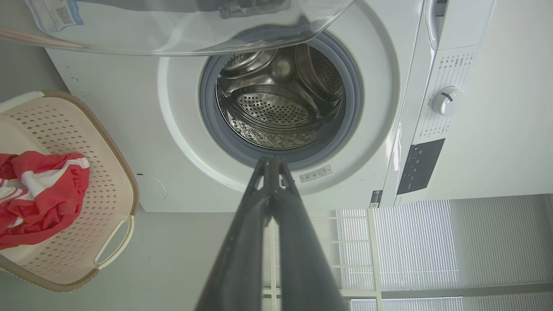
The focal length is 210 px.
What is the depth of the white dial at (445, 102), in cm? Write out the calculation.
Real size ≈ 5.8 cm
Opposite edges: (440, 114), (454, 86)
Size in the image = √((454 - 440)² + (114 - 86)²) = 31 px
Depth = focal length · real size / size in the image = 210 · 5.8 / 31 = 39.3 cm
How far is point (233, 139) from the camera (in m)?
0.533
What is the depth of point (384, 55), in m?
0.384
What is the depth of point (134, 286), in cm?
63.7
